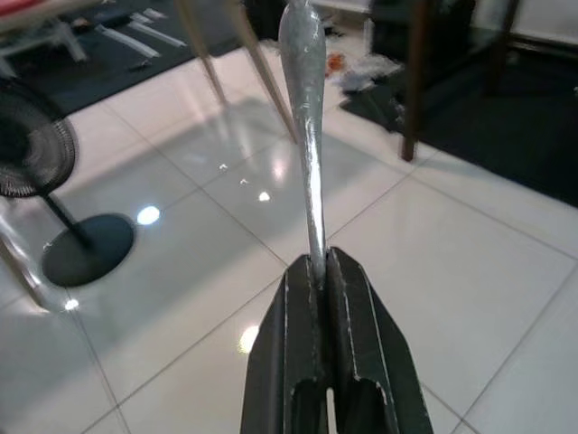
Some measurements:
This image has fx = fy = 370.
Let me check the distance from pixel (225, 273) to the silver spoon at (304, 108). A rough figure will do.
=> 95 centimeters
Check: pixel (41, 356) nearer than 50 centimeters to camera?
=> No
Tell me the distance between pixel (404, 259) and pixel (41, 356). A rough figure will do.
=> 98 centimeters
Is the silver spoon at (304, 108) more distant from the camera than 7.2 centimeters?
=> Yes
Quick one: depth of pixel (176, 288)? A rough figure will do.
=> 102 centimeters
